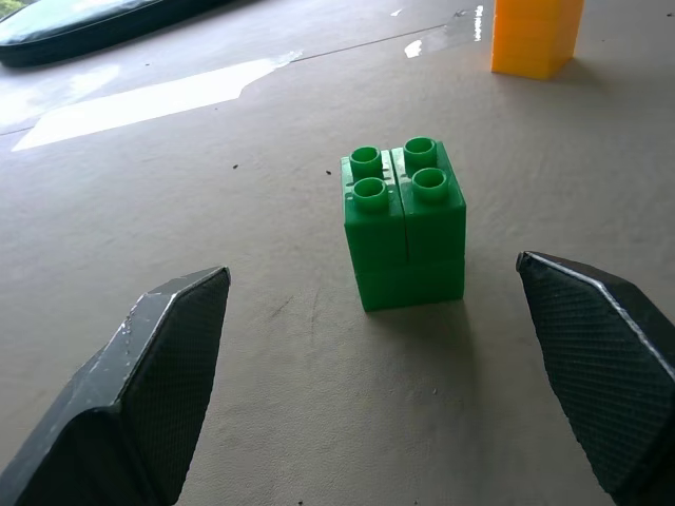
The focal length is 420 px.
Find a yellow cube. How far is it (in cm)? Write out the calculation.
Location: (535, 36)
Endpoints: (493, 35), (576, 41)
Span in pixels = sqrt((576 - 493)^2 + (41 - 35)^2) = 83 px
Physical span ≈ 4.4 cm
Distance = focal length * physical span / span in pixels = 420 * 4.4 / 83 = 22.3 cm
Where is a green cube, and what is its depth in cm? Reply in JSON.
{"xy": [404, 224], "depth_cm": 11.3}
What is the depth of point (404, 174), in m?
0.12
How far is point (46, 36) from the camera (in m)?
0.45
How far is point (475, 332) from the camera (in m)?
0.12
